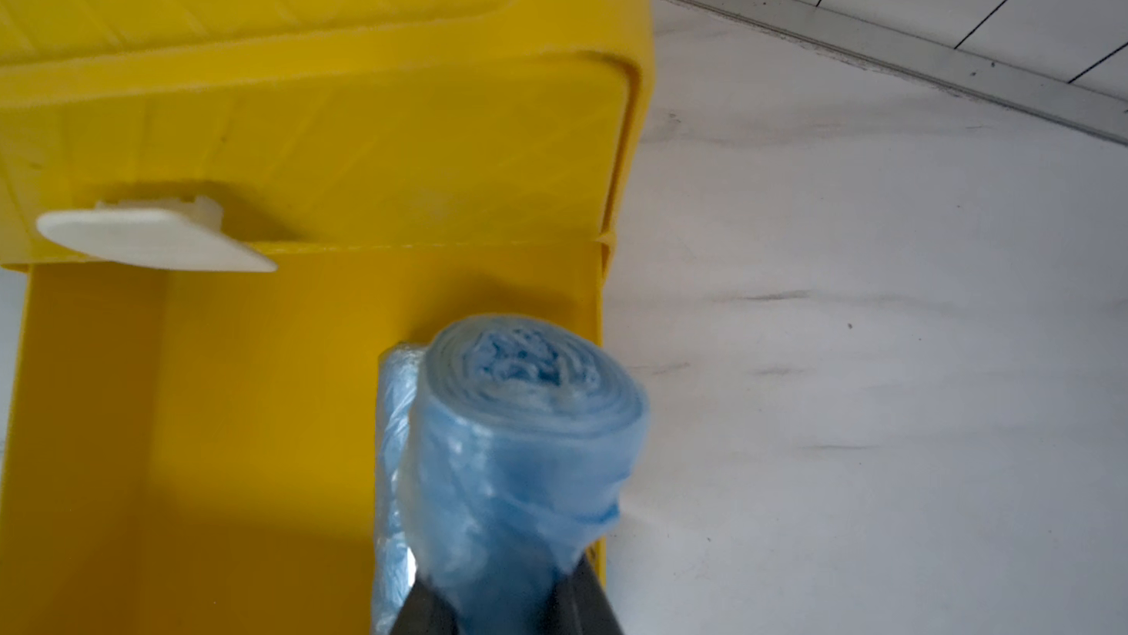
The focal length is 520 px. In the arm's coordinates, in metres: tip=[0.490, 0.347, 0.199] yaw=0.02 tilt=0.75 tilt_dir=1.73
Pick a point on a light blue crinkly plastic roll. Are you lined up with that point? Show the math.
Light blue crinkly plastic roll: at (400, 362)
Spot straight below the gripper: (508, 578)
Offset right in the image ≈ -0.046 m
Offset up in the image ≈ 0.047 m
Image right, in the arm's axes = (cos(yaw), sin(yaw)) = (cos(0.02), sin(0.02)) = (1.000, 0.020)
Image up, in the arm's axes = (-sin(yaw), cos(yaw)) = (-0.020, 1.000)
Move = offset right × image right + offset up × image up = -0.046 × (1.000, 0.020) + 0.047 × (-0.020, 1.000) = (-0.047, 0.046) m
Target = tip + move = (0.490, 0.347) + (-0.047, 0.046) = (0.443, 0.393) m
Length of the move = √((-0.047)² + 0.046²) = 0.066 m
Lined up (within 0.02 m)? 0.066 ≥ 0.02, so no
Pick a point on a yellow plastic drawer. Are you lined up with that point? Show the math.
Yellow plastic drawer: at (236, 542)
Spot straight below the gripper: (508, 578)
Offset right in the image ≈ -0.121 m
Offset up in the image ≈ -0.014 m, ignoring height (the point only appears above the landing spot because of the viewpoint)
Image right, in the arm's axes = (cos(yaw), sin(yaw)) = (cos(0.02), sin(0.02)) = (1.000, 0.020)
Image up, in the arm's axes = (-sin(yaw), cos(yaw)) = (-0.020, 1.000)
Move = offset right × image right + offset up × image up = -0.121 × (1.000, 0.020) + (-0.014) × (-0.020, 1.000) = (-0.121, -0.016) m
Target = tip + move = (0.490, 0.347) + (-0.121, -0.016) = (0.369, 0.331) m
Length of the move = √((-0.121)² + (-0.016)²) = 0.122 m
Lined up (within 0.02 m)? 0.122 ≥ 0.02, so no
